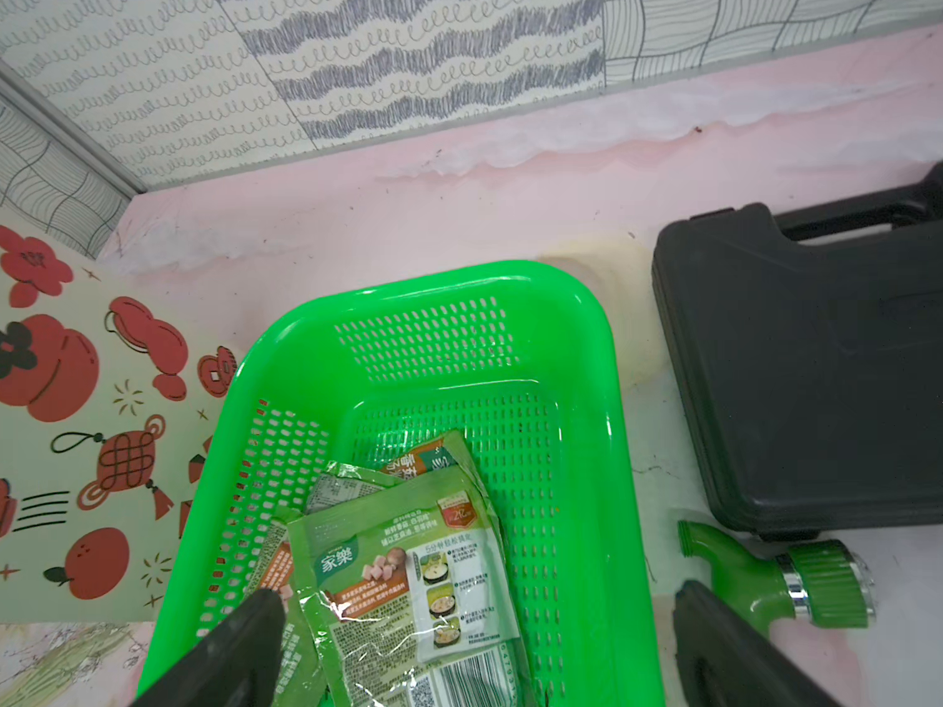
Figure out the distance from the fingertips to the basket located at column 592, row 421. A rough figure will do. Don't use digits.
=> fifteen centimetres
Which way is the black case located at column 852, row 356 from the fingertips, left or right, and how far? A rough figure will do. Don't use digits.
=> twenty centimetres to the right
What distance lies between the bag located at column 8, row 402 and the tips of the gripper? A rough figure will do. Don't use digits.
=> twenty-six centimetres
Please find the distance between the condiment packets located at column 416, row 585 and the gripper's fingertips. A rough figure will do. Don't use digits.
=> eighteen centimetres
